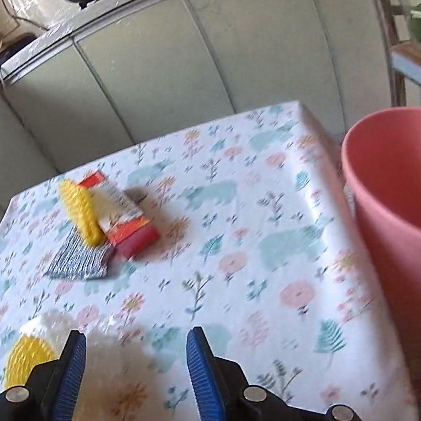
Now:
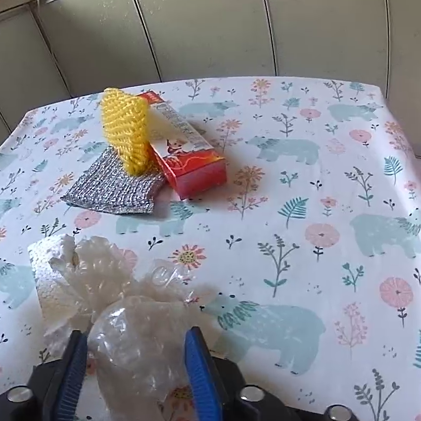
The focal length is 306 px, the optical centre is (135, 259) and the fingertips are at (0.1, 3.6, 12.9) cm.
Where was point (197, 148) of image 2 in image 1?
[130, 218]
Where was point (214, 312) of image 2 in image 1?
[150, 340]
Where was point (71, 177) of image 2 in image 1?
[51, 255]
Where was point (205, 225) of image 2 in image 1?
[144, 276]
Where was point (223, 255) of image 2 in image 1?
[157, 296]
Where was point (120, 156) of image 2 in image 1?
[81, 233]
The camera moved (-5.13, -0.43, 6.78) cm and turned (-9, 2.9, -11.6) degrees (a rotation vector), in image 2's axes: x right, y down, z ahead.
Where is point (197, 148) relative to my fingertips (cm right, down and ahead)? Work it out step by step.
Same point in image 1: (130, 218)
Lens distortion: small
With the camera's turn undone = (130, 218) rotated by (9, -2.9, 11.6) degrees = (128, 166)
Parallax in x = 128 - 197 = -69 px
Pixels from centre = 128 - 135 = -7 px
Depth = (focal length * move right - pixels from centre * move ahead) / parallax = (306 * (-5.13) - (-7) * 6.78) / (-69) = (-1569.78 - (-47.46)) / (-69) = -1522.32 / (-69) = 22.1 cm
Right of the camera: about 4.8 cm
Down from the camera: about -8.5 cm
From the fingertips = (right, down, depth) - fingertips = (4.8, -8.5, 22.1) - (0.1, 3.6, 12.9) = (4.7, -12.1, 9.2) cm
Between the fingers? no
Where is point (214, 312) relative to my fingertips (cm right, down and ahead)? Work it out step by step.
Same point in image 1: (150, 340)
Lens distortion: small
With the camera's turn undone = (150, 340) rotated by (9, -2.9, 11.6) degrees = (123, 290)
Parallax in x = 123 - 214 = -91 px
Pixels from centre = 123 - 135 = -12 px
Depth = (focal length * move right - pixels from centre * move ahead) / parallax = (306 * (-5.13) - (-12) * 6.78) / (-91) = (-1569.78 - (-81.36)) / (-91) = -1488.42 / (-91) = 16.4 cm
Right of the camera: about 4.4 cm
Down from the camera: about 3.0 cm
From the fingertips = (right, down, depth) - fingertips = (4.4, 3.0, 16.4) - (0.1, 3.6, 12.9) = (4.3, -0.6, 3.5) cm
Between the fingers? no
